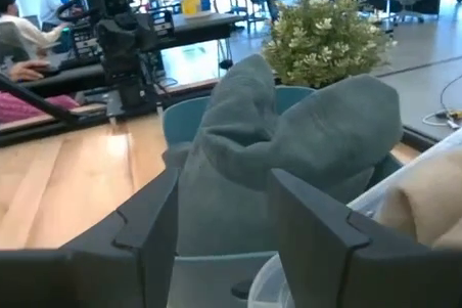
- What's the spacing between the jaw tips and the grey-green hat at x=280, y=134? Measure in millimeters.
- 140mm
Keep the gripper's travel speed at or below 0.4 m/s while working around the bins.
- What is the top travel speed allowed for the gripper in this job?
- The gripper may travel at no more than 0.4 m/s.
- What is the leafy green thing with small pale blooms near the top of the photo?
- A flowering plant
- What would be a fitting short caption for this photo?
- Gripper over grey-green fabric in a bin
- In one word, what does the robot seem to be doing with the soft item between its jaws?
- Grasping
